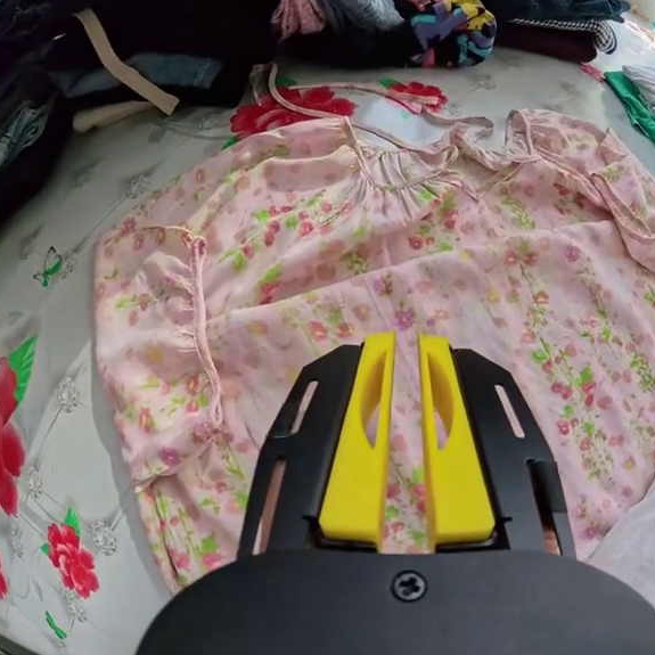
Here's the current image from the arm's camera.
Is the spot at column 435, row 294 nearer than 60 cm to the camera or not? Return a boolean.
true
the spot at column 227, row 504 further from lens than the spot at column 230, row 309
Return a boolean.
false
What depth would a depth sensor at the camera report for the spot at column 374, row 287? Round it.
24 cm
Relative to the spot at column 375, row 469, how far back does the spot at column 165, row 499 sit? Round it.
14 cm
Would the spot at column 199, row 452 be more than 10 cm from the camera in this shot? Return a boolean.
true
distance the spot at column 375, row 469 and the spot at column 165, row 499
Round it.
21 cm
